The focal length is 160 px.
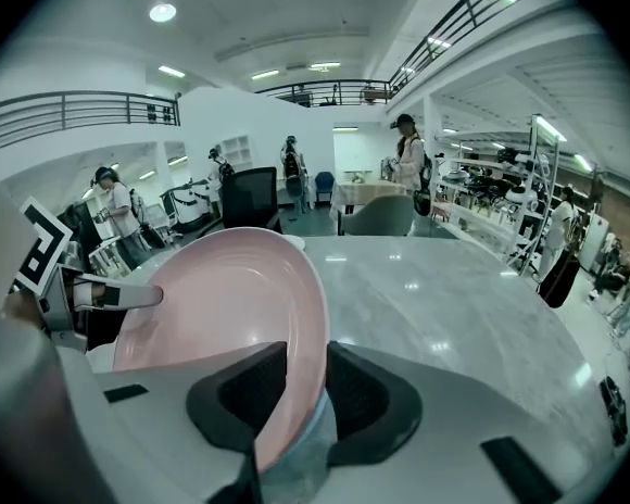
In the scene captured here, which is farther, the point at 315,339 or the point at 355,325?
the point at 355,325

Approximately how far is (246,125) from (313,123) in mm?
1535

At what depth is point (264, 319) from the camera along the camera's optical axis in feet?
0.438

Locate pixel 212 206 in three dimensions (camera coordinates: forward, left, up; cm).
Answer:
(355.2, 248.1, 113.3)

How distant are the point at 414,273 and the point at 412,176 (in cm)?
179.5

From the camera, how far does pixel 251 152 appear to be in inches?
134.48

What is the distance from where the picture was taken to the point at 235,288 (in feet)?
0.496

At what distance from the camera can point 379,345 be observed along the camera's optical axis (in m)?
0.179

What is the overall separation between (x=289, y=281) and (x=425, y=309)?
21.8 cm

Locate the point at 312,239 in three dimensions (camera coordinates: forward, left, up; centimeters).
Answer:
(46.0, 0.7, 3.5)

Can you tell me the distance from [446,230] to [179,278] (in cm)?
342.7

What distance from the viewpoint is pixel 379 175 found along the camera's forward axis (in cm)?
554.0

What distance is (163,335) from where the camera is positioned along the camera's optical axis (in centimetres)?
12.2

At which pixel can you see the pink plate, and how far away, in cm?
(219, 307), 14.4 cm

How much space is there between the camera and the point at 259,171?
1172mm

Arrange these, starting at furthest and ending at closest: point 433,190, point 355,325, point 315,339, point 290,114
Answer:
point 290,114, point 433,190, point 355,325, point 315,339

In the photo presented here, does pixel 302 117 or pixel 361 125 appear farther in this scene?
pixel 361 125

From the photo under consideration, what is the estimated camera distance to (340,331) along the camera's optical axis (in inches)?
8.01
